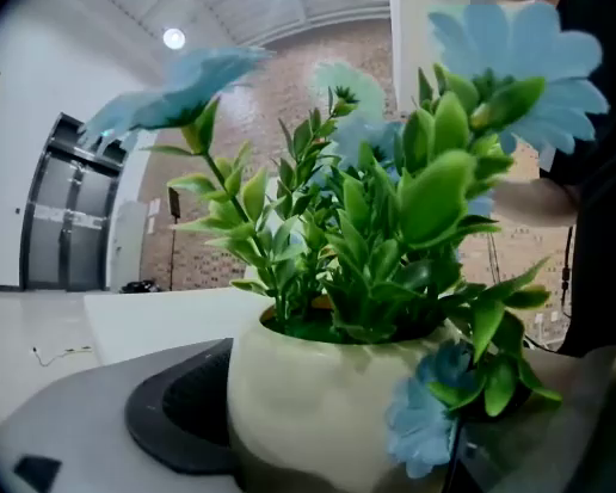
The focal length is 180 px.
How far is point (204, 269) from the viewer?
2.33m

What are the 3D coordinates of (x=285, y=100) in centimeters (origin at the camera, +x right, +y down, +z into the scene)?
(-38.5, -208.3, 223.9)

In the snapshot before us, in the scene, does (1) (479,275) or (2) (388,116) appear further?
(2) (388,116)

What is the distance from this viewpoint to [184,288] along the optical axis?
247.8 cm

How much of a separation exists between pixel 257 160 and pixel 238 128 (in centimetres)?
87.9

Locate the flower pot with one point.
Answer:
(324, 425)

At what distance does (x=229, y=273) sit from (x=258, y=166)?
1.36 meters

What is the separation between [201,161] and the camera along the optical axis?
2723 millimetres

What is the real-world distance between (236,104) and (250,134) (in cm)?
98.9

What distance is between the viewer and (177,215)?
7.921ft

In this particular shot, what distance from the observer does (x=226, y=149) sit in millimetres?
2511

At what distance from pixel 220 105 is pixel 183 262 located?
2.87 meters

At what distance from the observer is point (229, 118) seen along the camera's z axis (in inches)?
104.03

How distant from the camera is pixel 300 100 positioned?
214.2 centimetres

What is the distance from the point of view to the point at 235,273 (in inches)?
83.06

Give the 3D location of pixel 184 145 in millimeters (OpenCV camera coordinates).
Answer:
(-2491, -1979, 3082)
